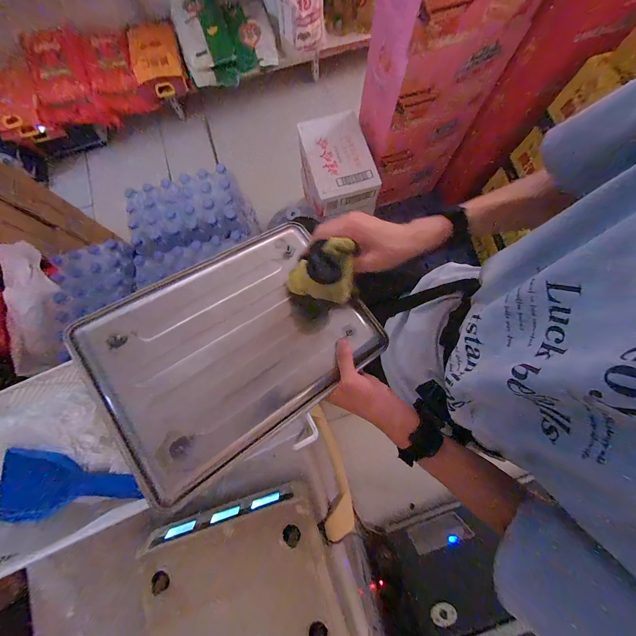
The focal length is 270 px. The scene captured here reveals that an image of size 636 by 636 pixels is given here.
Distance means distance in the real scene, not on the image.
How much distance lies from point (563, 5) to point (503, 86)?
222 mm

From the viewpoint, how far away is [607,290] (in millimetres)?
204

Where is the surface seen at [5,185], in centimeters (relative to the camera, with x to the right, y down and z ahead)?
(-114.5, -48.7, 98.3)

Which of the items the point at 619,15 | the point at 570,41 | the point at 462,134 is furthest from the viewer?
the point at 462,134

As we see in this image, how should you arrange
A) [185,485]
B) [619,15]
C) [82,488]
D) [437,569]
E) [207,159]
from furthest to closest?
[207,159], [437,569], [619,15], [82,488], [185,485]

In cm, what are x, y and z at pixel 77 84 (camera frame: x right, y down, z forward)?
(-119.4, -115.9, 132.9)

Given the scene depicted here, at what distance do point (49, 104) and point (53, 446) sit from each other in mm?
1734

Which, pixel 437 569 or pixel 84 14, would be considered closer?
pixel 437 569

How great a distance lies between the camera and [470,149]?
115.6 centimetres

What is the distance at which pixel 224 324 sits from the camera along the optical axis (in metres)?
0.34

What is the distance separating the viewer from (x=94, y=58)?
1308 millimetres

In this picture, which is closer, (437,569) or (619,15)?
(619,15)

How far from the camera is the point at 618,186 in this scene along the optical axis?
0.22 metres

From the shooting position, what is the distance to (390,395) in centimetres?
34.7

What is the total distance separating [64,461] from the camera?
0.52m

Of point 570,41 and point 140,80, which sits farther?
point 140,80

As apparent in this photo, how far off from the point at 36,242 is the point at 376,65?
4.542ft

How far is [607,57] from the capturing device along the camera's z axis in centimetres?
68.5

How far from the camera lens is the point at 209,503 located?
532 millimetres

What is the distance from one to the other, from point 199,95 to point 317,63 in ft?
2.50

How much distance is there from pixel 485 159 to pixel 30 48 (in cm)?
206.9

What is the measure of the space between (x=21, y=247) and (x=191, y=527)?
1.09 metres

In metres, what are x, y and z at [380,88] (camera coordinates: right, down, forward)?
(0.223, -0.812, 0.948)
